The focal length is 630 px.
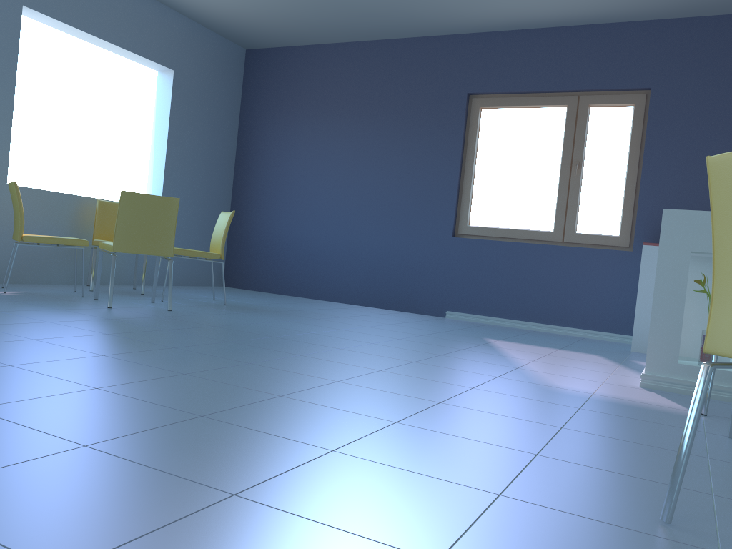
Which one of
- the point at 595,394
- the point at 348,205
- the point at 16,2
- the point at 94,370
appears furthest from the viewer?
the point at 348,205

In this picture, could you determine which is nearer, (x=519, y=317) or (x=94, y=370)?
(x=94, y=370)

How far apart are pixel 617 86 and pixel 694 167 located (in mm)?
863

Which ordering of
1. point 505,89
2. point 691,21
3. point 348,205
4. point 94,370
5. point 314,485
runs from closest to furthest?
point 314,485 → point 94,370 → point 691,21 → point 505,89 → point 348,205

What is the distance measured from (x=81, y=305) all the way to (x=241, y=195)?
122 inches

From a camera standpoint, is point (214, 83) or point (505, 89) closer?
point (505, 89)

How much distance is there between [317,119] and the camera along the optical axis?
6.23m

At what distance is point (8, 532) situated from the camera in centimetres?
91

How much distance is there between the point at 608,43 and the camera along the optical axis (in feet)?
16.5

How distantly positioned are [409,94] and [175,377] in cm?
435

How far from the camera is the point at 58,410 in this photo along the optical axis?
154 centimetres

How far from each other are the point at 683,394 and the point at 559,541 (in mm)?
1959

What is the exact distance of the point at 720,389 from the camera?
2684 mm

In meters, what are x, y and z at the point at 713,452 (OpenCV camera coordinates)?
(0.99, 0.50, 1.80)

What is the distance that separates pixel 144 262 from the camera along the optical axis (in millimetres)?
4846

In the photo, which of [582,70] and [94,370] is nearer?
[94,370]

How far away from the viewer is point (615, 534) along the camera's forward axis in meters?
1.13

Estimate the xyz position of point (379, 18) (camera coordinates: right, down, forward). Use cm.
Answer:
(12, -219, 541)

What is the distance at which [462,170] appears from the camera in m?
5.61

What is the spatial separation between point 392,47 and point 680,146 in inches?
104

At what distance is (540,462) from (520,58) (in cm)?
453

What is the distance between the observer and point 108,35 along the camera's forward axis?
513 centimetres

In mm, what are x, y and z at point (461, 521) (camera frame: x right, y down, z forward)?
(168, 436, 1118)
